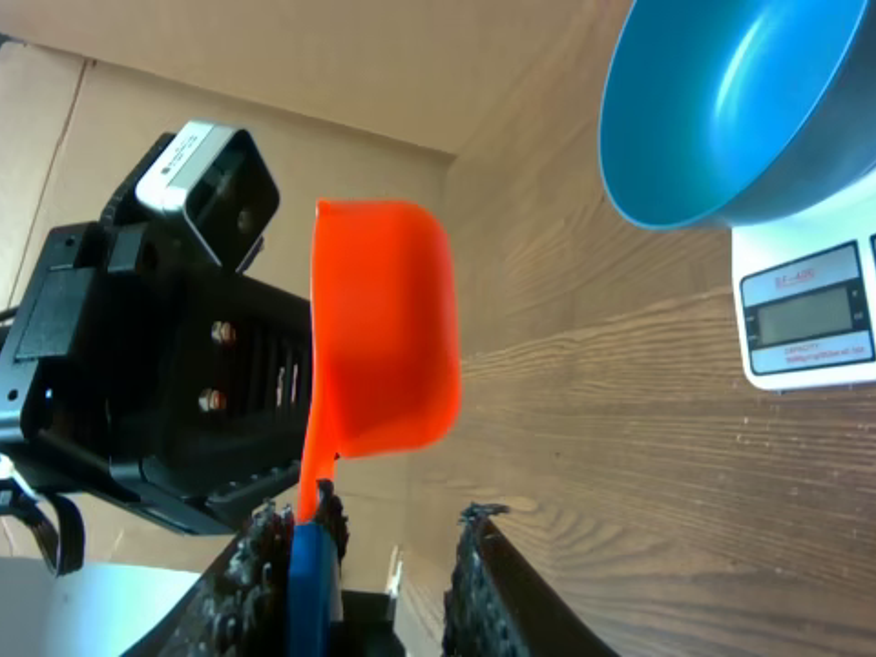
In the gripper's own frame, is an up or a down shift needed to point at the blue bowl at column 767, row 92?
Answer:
Up
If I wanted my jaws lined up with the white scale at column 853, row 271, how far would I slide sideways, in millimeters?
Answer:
Right by 215 millimeters
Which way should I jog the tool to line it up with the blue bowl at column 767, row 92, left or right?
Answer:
Right
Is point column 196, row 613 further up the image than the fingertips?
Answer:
No
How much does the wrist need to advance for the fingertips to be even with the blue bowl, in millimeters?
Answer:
Approx. 272 millimeters
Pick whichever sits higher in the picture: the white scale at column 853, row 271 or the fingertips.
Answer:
The white scale at column 853, row 271
